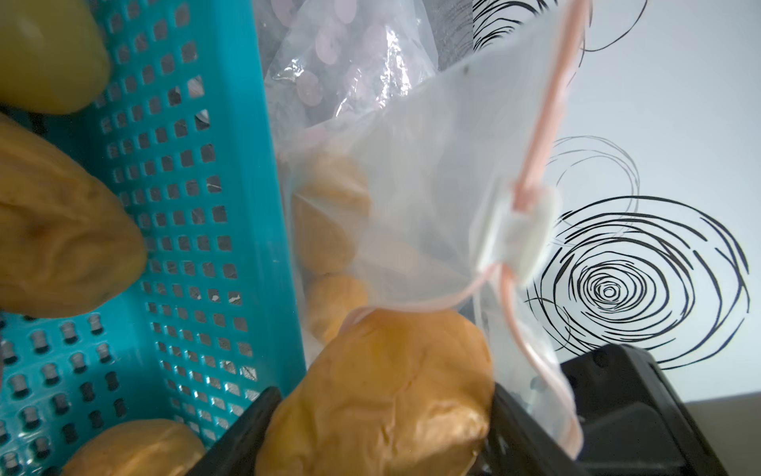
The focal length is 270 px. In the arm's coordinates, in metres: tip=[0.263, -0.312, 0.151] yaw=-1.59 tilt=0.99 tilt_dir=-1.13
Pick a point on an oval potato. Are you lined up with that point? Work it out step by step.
Oval potato: at (383, 371)
Where the gripper would land if it went straight down: (312, 359)
Error right in the picture ≈ -0.014 m, ignoring height (the point only appears right of the landing spot because of the viewpoint)
Error up in the picture ≈ 0.019 m, ignoring height (the point only appears below the landing spot because of the viewpoint)
Picture right, in the arm's axes = (cos(yaw), sin(yaw)) = (cos(-1.59), sin(-1.59)) = (-0.019, -1.000)
Picture up, in the arm's axes = (-sin(yaw), cos(yaw)) = (1.000, -0.019)
Move = error right * picture right + error up * picture up = -0.014 * (-0.019, -1.000) + 0.019 * (1.000, -0.019) = (0.019, 0.014) m
New position = tip + move = (0.263, -0.312) + (0.019, 0.014) = (0.282, -0.298) m
Distance to move = sqrt(0.019^2 + 0.014^2) = 0.024 m
Lined up (within 0.02 m)? 0.024 >= 0.02, so no
